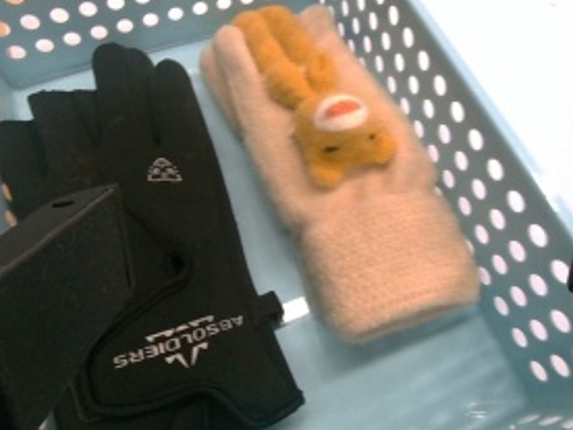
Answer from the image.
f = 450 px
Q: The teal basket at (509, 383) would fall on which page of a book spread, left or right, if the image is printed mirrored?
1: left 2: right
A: 1
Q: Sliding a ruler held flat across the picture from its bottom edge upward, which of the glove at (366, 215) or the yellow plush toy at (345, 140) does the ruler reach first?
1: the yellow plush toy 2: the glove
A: 2
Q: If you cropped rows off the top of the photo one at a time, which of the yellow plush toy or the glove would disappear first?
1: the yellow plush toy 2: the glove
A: 1
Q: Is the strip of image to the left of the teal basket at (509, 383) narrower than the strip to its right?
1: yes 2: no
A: 2
